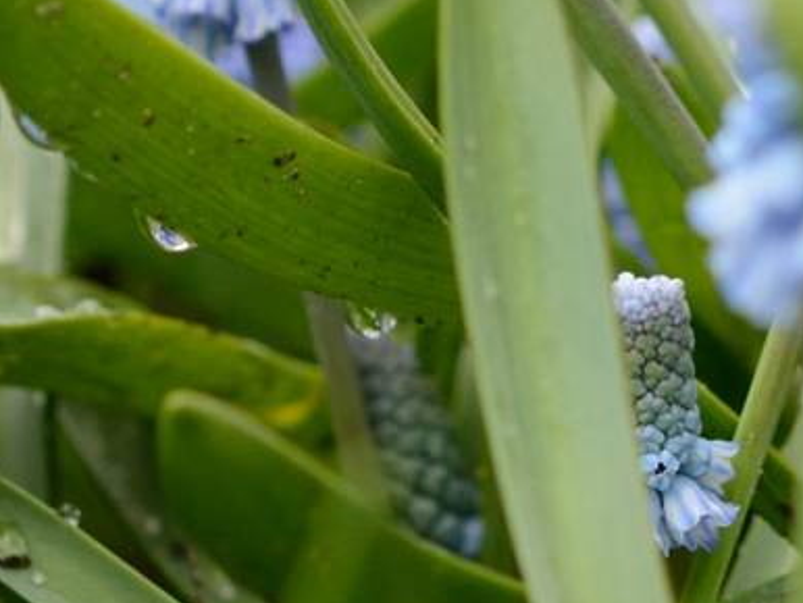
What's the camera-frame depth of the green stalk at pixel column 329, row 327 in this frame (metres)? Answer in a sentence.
Measured from the camera, the green stalk at pixel column 329, row 327 is 0.327 m away.
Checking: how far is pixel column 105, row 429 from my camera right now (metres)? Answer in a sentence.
The camera is separated from pixel column 105, row 429 by 0.346 m.
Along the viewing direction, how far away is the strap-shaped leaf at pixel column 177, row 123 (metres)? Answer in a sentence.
From where the picture was taken, the strap-shaped leaf at pixel column 177, row 123 is about 0.303 m away.
